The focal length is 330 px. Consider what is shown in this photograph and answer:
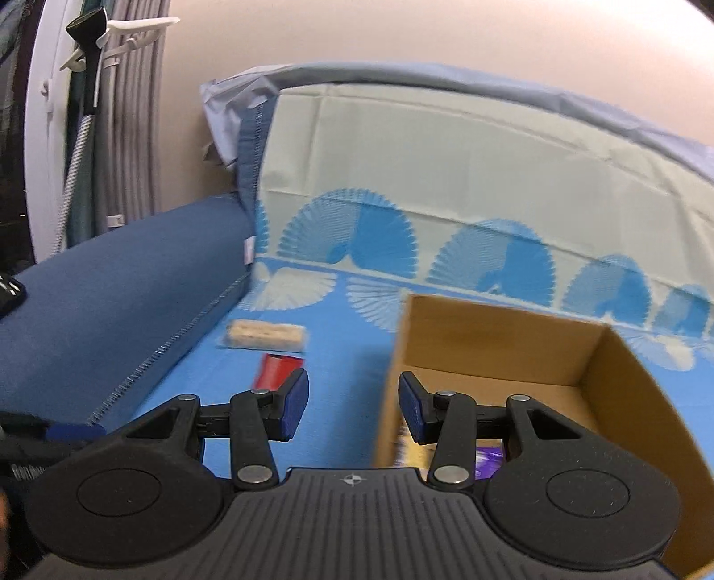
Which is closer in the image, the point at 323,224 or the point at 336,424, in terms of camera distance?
the point at 336,424

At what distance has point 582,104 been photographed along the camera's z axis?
20.37 inches

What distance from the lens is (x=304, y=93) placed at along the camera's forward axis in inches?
23.55

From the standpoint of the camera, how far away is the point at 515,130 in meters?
0.551

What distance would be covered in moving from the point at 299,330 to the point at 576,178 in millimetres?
620

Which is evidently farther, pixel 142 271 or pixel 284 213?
pixel 284 213

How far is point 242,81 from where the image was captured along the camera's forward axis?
62.4cm

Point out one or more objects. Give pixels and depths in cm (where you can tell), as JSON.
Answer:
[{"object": "beige bar", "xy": [268, 335], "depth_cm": 45.4}, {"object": "red packet", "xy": [277, 370]}, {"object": "box", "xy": [500, 357], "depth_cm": 38.7}]

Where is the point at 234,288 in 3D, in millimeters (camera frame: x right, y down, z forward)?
(-219, -20, 585)

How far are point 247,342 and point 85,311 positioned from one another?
23.4cm

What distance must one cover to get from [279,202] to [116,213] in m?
0.462

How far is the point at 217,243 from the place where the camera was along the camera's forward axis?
518 mm

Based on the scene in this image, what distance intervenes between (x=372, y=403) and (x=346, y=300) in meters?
0.264

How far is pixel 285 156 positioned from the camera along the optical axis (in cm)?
61.6

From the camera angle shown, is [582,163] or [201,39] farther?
[201,39]

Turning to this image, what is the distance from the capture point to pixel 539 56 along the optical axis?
559 mm

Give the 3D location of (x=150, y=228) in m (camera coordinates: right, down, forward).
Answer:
(-0.305, -0.106, 0.425)

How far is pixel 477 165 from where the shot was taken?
1.897 ft
